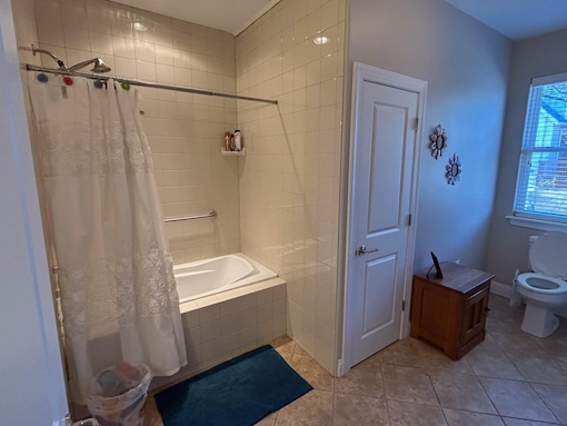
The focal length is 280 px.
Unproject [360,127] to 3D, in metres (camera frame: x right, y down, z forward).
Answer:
(0.48, -0.53, 1.72)

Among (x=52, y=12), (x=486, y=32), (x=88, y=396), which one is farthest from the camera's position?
(x=486, y=32)

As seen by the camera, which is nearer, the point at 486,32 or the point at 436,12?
the point at 436,12

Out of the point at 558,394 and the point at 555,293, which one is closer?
the point at 558,394

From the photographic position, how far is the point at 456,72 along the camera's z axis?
219cm

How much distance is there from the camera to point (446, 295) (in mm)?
2071

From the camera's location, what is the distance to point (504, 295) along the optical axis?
9.75 ft

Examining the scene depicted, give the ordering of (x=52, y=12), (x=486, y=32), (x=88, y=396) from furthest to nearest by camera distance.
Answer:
(x=486, y=32) > (x=52, y=12) > (x=88, y=396)

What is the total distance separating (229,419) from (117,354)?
777 millimetres

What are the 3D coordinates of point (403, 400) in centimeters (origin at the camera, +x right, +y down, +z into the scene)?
(76, 118, 178)

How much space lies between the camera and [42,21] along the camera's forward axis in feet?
6.37

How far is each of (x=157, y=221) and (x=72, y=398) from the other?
3.54 ft

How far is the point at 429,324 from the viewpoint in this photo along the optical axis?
87.3 inches

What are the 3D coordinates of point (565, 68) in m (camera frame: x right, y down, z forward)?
(2.52, -1.29, 2.39)

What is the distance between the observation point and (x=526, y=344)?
2261 millimetres

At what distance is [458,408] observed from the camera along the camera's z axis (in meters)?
1.71

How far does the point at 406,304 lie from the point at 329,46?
6.58 feet

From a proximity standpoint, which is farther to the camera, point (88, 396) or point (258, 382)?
point (258, 382)

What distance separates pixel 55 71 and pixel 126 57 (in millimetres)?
1046

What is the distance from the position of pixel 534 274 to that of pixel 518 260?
1.07ft

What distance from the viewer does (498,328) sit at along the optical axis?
8.06 feet

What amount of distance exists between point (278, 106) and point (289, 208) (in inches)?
31.6

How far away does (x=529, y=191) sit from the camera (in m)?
2.73
